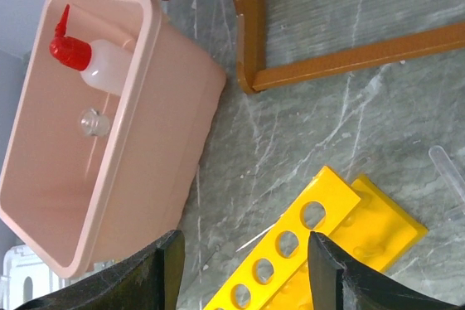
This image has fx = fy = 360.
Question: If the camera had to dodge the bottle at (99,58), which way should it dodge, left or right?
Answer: Right

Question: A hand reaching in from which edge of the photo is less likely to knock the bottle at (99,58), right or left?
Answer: Right

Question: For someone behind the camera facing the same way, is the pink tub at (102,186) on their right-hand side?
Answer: No

